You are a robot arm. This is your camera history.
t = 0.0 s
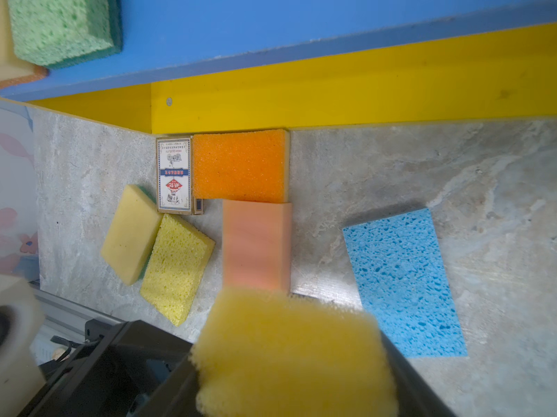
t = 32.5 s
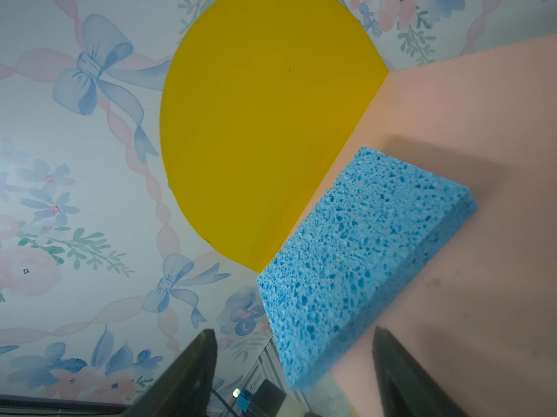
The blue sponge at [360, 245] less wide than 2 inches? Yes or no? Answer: No
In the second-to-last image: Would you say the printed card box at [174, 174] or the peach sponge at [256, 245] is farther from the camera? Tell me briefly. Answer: The printed card box is deeper.
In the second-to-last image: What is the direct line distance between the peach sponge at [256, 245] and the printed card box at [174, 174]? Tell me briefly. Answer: Straight line: 5.4 inches.
